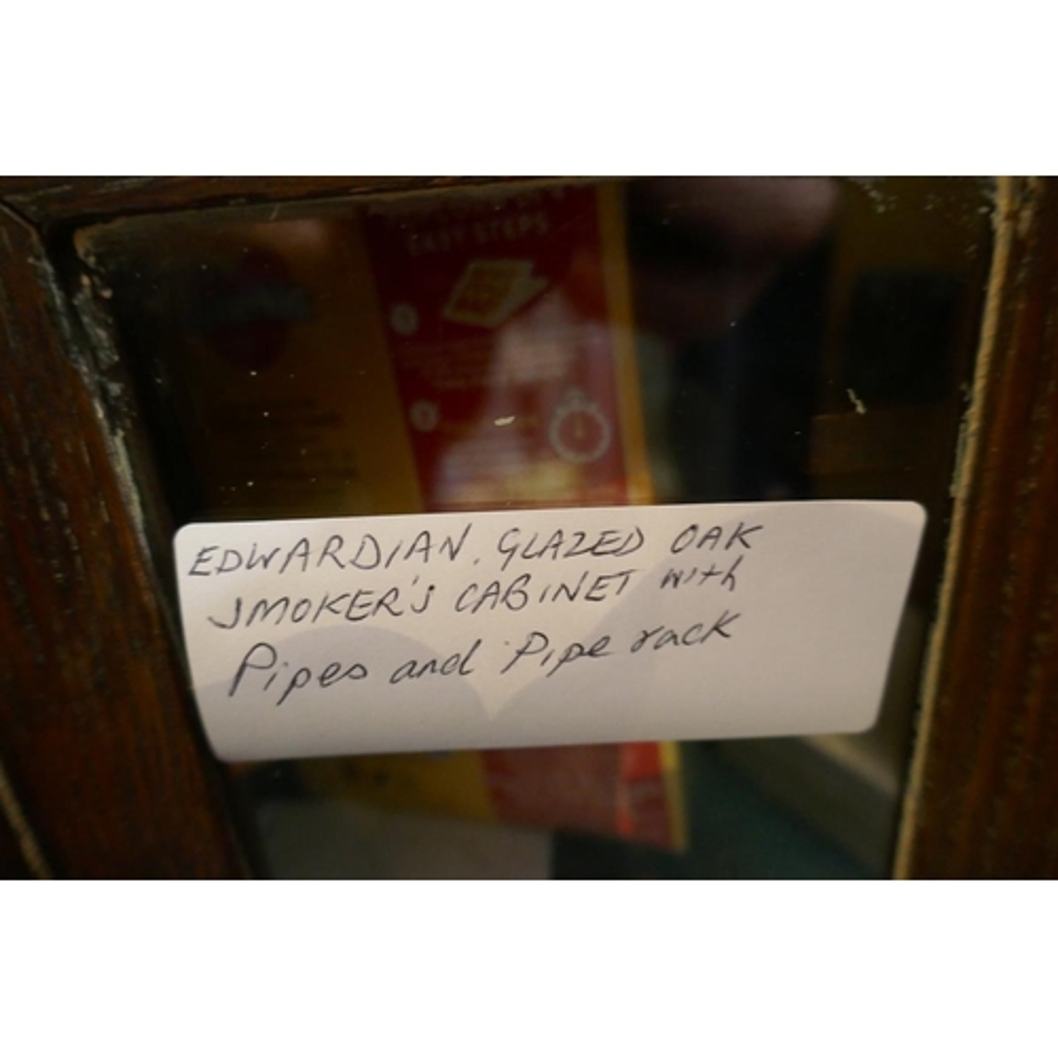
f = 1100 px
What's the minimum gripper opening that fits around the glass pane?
11.5 centimeters.
